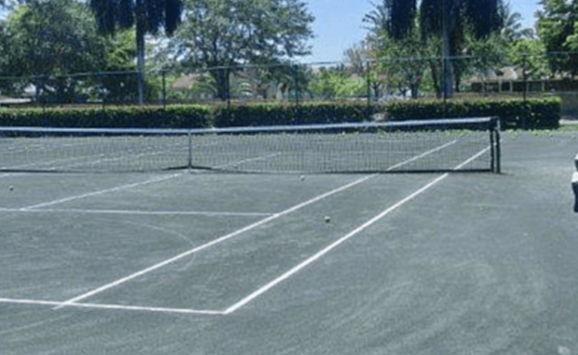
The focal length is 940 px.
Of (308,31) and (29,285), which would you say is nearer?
(29,285)

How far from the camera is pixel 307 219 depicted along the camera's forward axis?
14.4 metres

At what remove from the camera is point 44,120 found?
46.9m

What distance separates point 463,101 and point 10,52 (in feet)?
118

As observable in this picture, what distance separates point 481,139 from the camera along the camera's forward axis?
32.1m

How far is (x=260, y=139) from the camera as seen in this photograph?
122 feet

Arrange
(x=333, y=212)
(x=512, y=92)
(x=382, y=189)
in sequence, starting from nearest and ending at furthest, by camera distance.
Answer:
1. (x=333, y=212)
2. (x=382, y=189)
3. (x=512, y=92)

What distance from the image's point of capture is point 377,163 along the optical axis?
24345 millimetres

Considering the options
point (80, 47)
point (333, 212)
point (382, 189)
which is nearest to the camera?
point (333, 212)

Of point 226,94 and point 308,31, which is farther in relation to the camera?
point 308,31

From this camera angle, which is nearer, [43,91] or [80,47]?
[43,91]

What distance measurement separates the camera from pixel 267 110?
43.9 meters

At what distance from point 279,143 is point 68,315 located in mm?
25589

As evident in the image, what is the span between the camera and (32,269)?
1067 centimetres

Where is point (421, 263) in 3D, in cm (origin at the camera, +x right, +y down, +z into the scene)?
(148, 96, 1063)

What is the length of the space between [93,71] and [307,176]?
48.7 meters

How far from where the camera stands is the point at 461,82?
6962 cm

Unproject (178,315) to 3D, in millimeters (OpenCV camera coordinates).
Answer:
(-984, 1233, 8353)

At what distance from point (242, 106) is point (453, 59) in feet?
32.8

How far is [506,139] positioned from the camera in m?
32.5

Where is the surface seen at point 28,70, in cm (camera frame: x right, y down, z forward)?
(-1852, -767, 6656)

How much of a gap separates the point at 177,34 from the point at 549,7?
1078 inches

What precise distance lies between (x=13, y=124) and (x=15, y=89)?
19185mm
